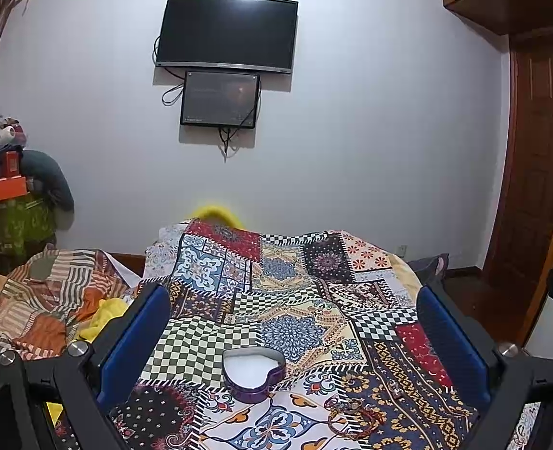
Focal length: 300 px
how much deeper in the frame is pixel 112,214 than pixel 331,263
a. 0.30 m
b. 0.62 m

b

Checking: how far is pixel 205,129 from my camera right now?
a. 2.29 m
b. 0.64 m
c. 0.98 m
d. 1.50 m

d

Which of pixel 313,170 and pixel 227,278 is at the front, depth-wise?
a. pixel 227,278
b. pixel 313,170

a

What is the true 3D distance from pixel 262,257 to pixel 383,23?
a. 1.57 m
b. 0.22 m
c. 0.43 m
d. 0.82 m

a

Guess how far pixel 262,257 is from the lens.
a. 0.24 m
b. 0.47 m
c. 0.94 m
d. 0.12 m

c

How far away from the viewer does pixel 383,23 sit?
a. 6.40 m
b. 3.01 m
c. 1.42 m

c

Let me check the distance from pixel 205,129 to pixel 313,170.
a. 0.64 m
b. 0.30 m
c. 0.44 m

a

